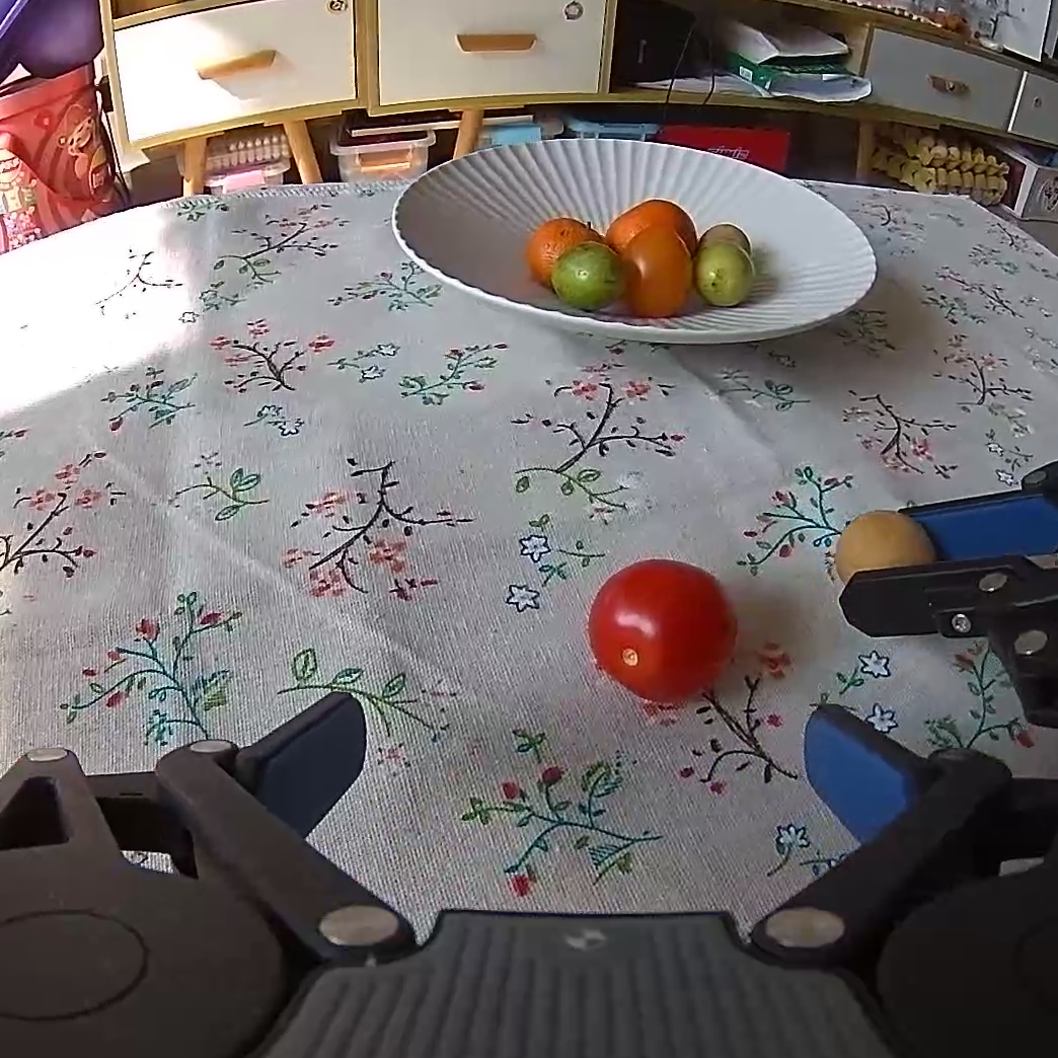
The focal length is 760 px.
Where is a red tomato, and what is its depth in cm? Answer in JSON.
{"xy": [660, 619], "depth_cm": 17.4}
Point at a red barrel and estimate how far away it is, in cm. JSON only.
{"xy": [35, 153], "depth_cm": 78.7}
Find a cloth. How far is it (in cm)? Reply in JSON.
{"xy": [170, 473], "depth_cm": 22.6}
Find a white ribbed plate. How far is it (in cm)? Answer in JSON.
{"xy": [468, 217], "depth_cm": 32.0}
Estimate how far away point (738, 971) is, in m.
0.055
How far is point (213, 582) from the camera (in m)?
0.196
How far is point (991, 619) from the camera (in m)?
0.141
